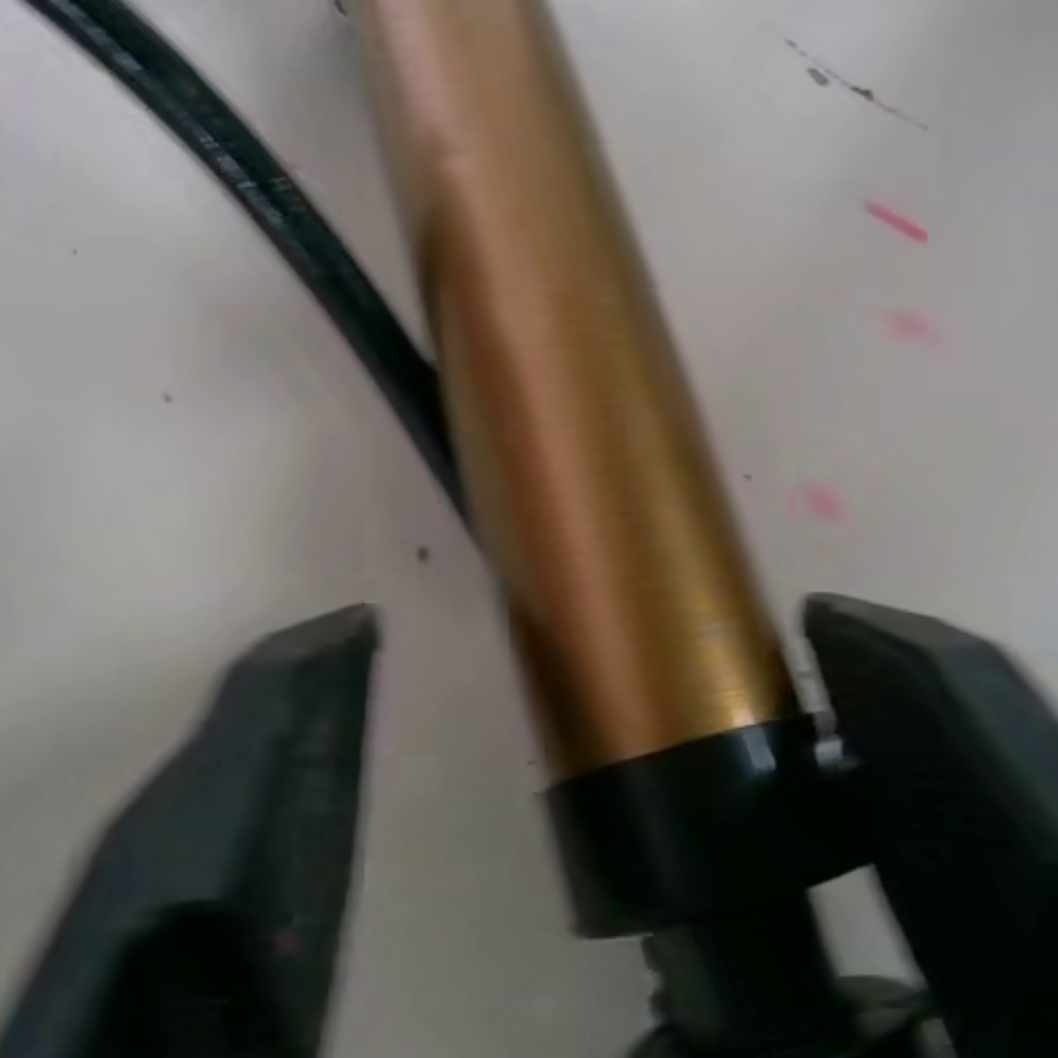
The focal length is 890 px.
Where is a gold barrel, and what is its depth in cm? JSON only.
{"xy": [647, 640], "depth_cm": 8.5}
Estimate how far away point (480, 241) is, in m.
0.098
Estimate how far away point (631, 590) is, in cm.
8.7
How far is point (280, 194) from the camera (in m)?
0.126
